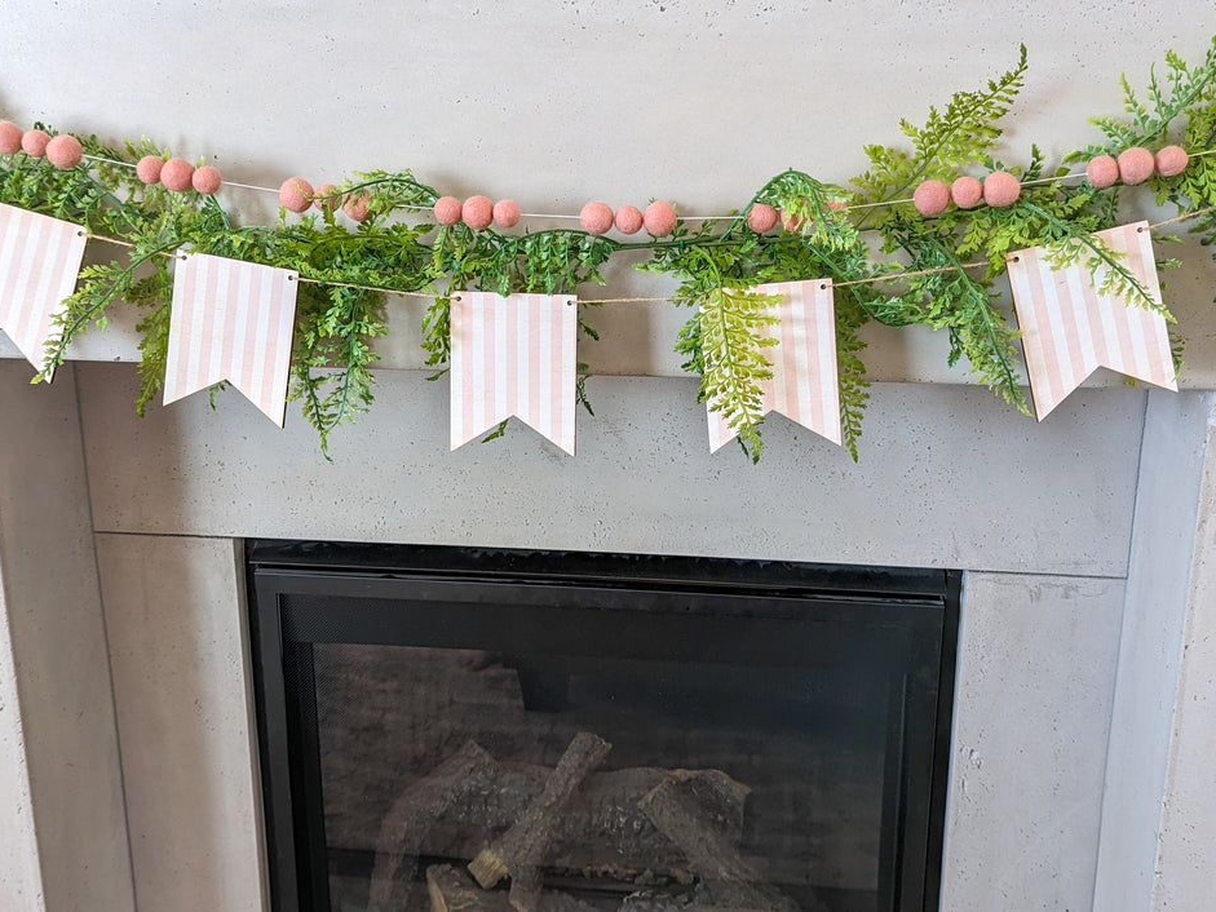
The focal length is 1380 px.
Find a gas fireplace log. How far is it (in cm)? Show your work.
Position in the image: (539, 823)
Edges: (490, 886), (595, 735)
Span in the image = sqrt((595 - 490)**2 + (886 - 735)**2) = 184 px
Actual span ~ 22.0 cm
Depth = focal length * actual span / span in the image = 1380 * 22.0 / 184 = 165.0 cm
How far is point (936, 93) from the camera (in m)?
1.22
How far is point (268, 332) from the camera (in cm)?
127.8
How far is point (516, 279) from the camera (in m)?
1.29
